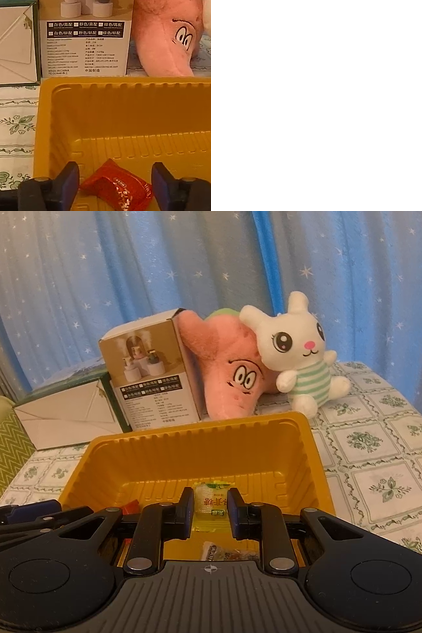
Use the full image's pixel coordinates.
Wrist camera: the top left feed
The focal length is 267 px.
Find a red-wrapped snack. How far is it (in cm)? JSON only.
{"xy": [118, 192], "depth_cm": 21.6}
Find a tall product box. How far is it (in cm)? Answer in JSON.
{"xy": [85, 13], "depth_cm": 35.2}
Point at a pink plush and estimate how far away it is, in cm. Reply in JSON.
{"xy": [166, 27], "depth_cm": 39.1}
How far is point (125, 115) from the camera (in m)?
0.292
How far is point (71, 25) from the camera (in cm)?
35.8
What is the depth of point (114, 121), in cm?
29.4
